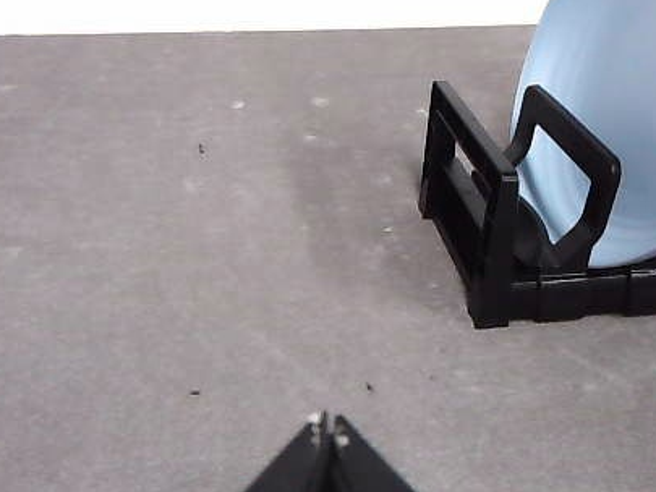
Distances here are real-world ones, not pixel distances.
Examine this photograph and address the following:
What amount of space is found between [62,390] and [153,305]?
65mm

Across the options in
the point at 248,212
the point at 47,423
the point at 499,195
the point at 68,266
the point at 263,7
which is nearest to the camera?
the point at 47,423

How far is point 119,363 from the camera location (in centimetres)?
31.7

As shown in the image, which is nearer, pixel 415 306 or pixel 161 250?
pixel 415 306

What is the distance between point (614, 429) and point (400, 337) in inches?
3.86

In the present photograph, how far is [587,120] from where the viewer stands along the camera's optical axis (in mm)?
400

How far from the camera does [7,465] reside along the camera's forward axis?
0.881 ft

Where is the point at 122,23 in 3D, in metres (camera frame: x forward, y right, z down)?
(0.719, -0.196, -0.212)

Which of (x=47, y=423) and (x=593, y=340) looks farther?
(x=593, y=340)

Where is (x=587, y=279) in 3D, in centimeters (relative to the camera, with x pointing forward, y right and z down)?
(34.2, 12.0, 1.6)

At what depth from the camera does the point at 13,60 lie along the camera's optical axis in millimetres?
644

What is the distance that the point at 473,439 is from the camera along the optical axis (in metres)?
0.28

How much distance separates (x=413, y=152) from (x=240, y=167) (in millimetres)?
118

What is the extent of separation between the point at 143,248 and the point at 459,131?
0.18 meters

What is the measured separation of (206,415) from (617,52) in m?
0.28

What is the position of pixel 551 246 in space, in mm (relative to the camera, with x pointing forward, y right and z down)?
(353, 107, 1)

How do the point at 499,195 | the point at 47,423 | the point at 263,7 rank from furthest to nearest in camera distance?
the point at 263,7
the point at 499,195
the point at 47,423

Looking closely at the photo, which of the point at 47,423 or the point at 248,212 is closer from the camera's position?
the point at 47,423

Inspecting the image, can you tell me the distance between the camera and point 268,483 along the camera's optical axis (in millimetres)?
100

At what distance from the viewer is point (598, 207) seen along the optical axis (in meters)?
0.33

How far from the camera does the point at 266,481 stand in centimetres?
10.1

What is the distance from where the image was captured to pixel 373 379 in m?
0.31

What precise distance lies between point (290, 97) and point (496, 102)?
0.16 meters
